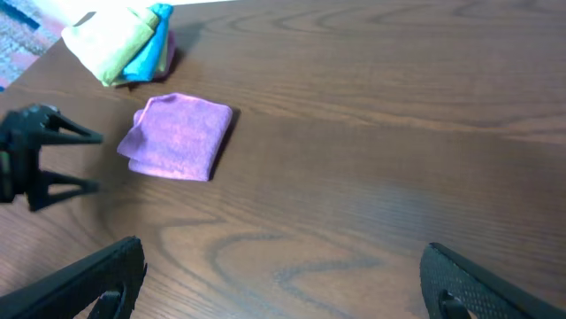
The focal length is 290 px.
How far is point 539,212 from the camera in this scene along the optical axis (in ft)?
0.947

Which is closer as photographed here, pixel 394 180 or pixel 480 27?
pixel 394 180

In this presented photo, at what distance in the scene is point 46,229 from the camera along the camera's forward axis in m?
0.448

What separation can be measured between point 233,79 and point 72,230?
0.358 meters

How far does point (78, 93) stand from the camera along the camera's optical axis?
647mm

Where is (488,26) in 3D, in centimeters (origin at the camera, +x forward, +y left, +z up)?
(44.4, -32.6, 20.6)

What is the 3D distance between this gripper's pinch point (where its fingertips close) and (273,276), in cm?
24.6

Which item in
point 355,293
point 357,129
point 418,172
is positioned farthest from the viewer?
point 357,129

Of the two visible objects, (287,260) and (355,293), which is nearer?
(355,293)

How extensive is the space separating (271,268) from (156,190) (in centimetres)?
22.1

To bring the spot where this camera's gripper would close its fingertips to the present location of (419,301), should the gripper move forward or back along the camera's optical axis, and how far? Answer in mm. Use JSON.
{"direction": "forward", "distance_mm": 179}

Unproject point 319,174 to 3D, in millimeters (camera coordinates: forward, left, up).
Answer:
(377, -52, -21)

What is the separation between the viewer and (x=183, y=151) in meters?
0.420

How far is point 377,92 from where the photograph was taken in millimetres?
427

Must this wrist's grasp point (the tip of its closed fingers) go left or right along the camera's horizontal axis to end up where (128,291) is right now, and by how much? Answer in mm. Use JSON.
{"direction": "left", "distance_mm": 46}

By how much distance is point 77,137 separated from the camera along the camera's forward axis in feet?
1.171

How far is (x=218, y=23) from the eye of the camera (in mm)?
659

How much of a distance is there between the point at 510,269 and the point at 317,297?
0.186 meters

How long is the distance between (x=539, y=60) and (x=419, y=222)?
0.294 m

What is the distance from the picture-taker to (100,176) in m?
0.479

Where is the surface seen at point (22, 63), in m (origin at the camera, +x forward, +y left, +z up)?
(0.982, 0.890, 0.327)

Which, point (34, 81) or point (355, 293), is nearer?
point (355, 293)

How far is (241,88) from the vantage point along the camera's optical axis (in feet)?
1.681

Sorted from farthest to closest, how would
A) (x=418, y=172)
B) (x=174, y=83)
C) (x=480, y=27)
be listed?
(x=174, y=83) > (x=480, y=27) > (x=418, y=172)

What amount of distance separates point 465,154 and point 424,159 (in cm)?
4.6

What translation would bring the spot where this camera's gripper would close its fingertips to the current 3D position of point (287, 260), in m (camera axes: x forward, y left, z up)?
(0.232, -0.009, -0.081)

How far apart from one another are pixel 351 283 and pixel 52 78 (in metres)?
0.846
